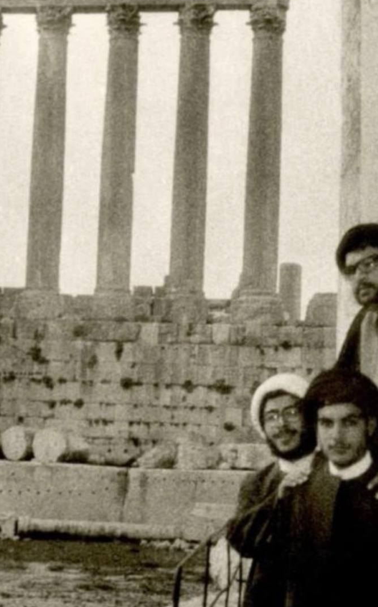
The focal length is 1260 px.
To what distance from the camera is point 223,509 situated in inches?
678

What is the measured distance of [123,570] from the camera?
46.2ft

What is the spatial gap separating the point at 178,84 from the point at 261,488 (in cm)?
2240

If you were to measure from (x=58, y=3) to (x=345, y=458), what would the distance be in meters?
23.4

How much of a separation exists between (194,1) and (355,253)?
2234 cm

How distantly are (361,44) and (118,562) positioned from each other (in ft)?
39.3

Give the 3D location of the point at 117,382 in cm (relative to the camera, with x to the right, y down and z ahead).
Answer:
(-128, 144, 2277)

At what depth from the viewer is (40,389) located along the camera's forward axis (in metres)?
23.0

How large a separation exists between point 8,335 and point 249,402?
15.3 ft

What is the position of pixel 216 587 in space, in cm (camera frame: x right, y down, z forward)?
(23, 238, 1059)

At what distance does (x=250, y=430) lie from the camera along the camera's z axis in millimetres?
22111

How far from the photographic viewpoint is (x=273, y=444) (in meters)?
3.26

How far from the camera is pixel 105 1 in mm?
25151

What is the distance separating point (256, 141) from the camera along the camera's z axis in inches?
956

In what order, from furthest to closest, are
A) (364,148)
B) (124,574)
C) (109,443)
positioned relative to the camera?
(109,443) > (124,574) > (364,148)

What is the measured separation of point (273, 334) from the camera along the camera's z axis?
22.6 metres

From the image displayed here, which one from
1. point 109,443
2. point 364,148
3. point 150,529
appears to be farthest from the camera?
point 109,443

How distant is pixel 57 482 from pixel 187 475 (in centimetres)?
185

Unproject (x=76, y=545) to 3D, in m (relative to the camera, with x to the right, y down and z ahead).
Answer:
(-1.44, 3.09, 16.13)

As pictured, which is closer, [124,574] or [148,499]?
[124,574]

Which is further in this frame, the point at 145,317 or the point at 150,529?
the point at 145,317

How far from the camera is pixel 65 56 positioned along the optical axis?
83.3 feet

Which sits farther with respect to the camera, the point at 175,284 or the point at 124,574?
the point at 175,284
